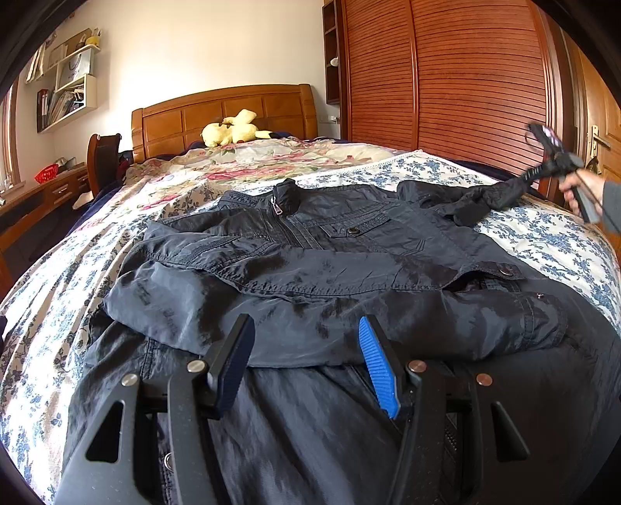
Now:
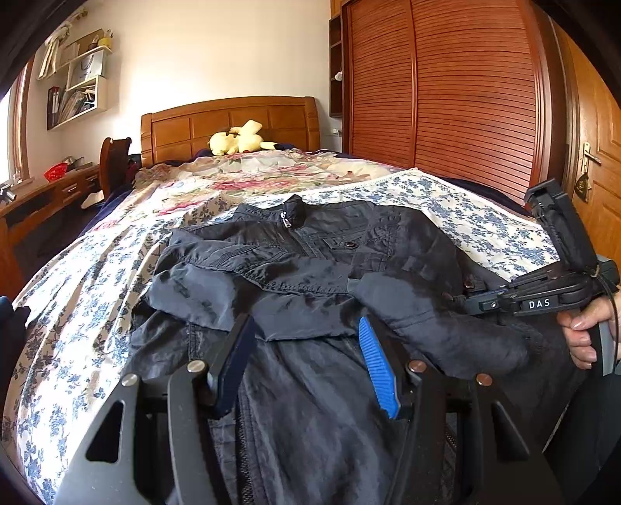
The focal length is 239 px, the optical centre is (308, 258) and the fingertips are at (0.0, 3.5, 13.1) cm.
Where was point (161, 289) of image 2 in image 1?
[120, 294]
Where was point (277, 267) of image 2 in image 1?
[260, 261]
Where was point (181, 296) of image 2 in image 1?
[141, 302]
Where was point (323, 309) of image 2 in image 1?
[320, 320]
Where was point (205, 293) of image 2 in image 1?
[168, 299]
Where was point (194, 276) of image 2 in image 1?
[160, 276]
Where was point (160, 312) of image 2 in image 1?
[117, 324]
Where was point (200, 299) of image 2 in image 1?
[162, 307]
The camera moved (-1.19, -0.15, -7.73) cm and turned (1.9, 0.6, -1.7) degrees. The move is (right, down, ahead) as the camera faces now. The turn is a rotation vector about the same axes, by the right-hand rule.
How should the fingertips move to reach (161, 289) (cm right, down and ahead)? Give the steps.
Same point in image 1: (120, 294)
Lens distortion: too large to triangulate
Estimated depth: about 27.0 cm
Right of the camera: about -19.4 cm
Down from the camera: about 4.1 cm
From the fingertips = (right, down, depth) - fingertips = (-19.4, 4.1, 27.0) - (0.0, 3.5, 13.1) = (-19.4, 0.6, 13.9) cm
Would the fingertips close on that exact spot? no
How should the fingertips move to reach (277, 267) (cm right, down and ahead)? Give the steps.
Same point in image 1: (260, 261)
Lens distortion: small
Corrected for the turn = (260, 261) rotated by (-1.9, -0.6, 1.7) degrees = (257, 267)
Parallax in x = 257 - 277 = -20 px
Pixels from centre = 257 - 308 = -51 px
Depth = (focal length * move right - pixels from centre * move ahead) / parallax = (239 * (-1.19) - (-51) * (-7.73)) / (-20) = (-284.41 - 394.23) / (-20) = -678.64 / (-20) = 33.9 cm
Right of the camera = (x - centre x) * depth / focal length = (277 - 308) * 33.9 / 239 = -4.4 cm
Down from the camera = (y - centre y) * depth / focal length = (267 - 258) * 33.9 / 239 = 1.3 cm
From the fingertips = (right, down, depth) - fingertips = (-4.4, 1.3, 33.9) - (0.0, 3.5, 13.1) = (-4.4, -2.2, 20.8) cm
Would the fingertips close on that exact spot? no
